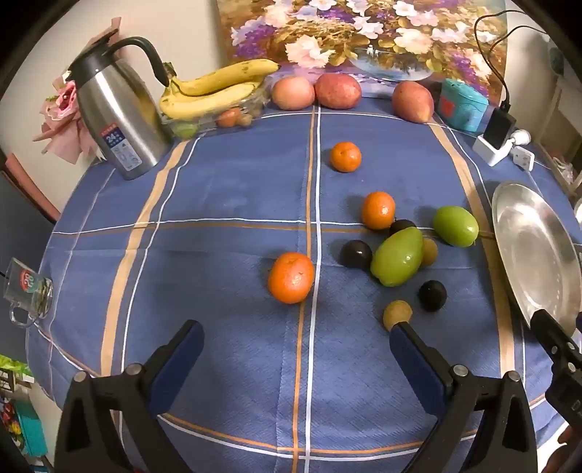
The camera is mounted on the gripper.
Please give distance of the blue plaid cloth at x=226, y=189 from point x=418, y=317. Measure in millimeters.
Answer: 248mm
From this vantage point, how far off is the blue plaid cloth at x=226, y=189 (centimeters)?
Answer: 25.3cm
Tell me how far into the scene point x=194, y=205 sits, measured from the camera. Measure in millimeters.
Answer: 249mm
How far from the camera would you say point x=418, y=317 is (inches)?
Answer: 6.5in
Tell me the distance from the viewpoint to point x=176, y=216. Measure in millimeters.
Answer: 245mm
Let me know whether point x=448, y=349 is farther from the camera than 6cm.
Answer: yep
